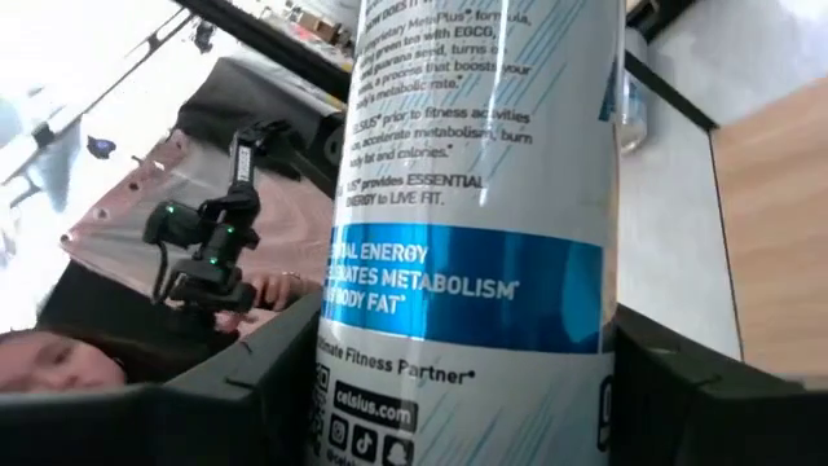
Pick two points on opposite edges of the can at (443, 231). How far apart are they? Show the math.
Real size ≈ 5.0 cm
Opposite edges: (333, 228), (616, 237)
Apparent size = √((616 - 333)² + (237 - 228)²) = 283 px
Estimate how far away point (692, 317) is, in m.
0.337
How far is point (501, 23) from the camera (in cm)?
6.7
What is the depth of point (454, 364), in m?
0.060
